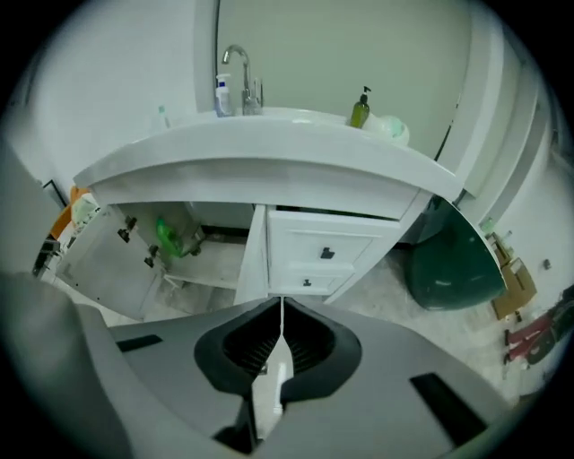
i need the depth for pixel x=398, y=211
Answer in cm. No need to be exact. Somewhere near 23 cm.
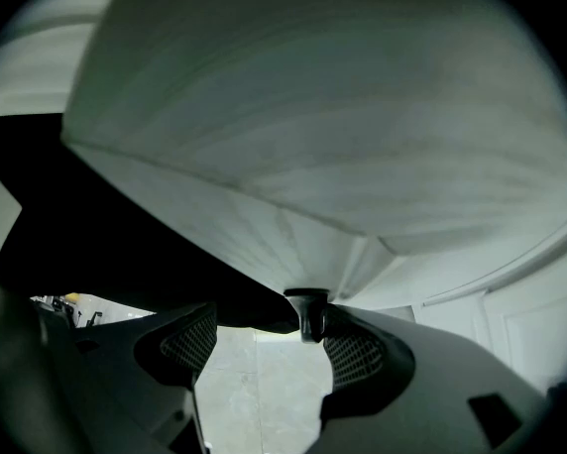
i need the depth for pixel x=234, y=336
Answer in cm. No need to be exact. Somewhere near 56 cm.
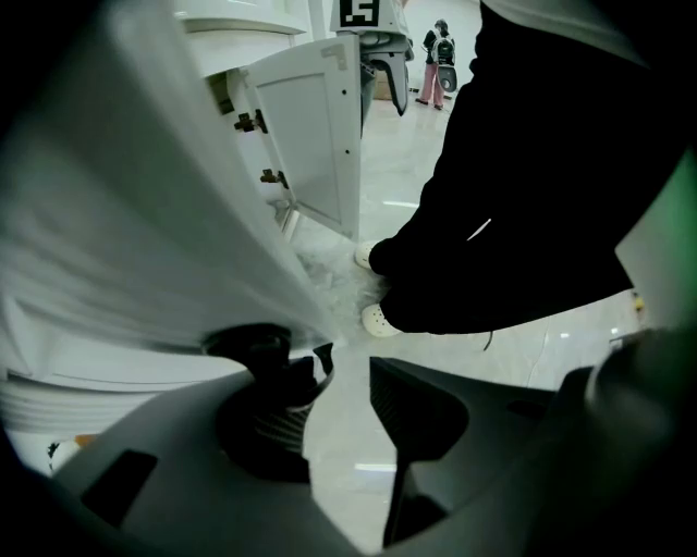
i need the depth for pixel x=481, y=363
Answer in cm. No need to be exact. Somewhere near 51 cm.
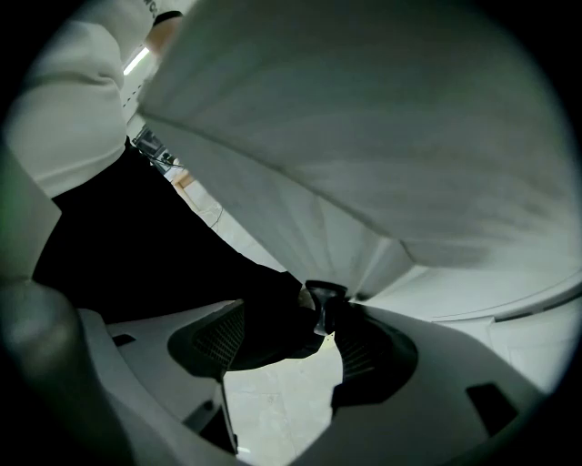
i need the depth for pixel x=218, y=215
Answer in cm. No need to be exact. Somewhere near 132 cm.
